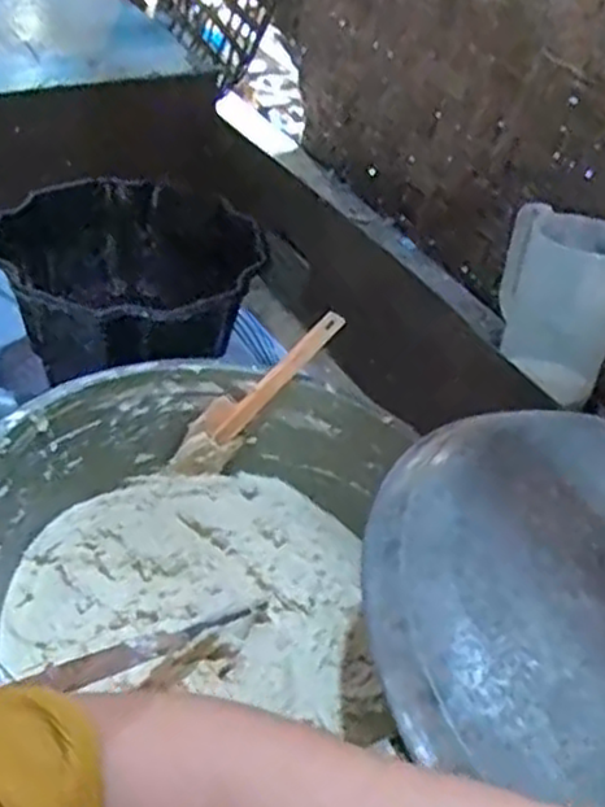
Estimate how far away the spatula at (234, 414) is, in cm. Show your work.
Edges: (328, 312), (189, 475)
Real size ≈ 20.1 cm
Size in the image = √((328 - 189)² + (475 - 312)²) = 214 px
Focal length ≈ 890 px
Depth = focal length · real size / size in the image = 890 · 20.1 / 214 = 83.6 cm
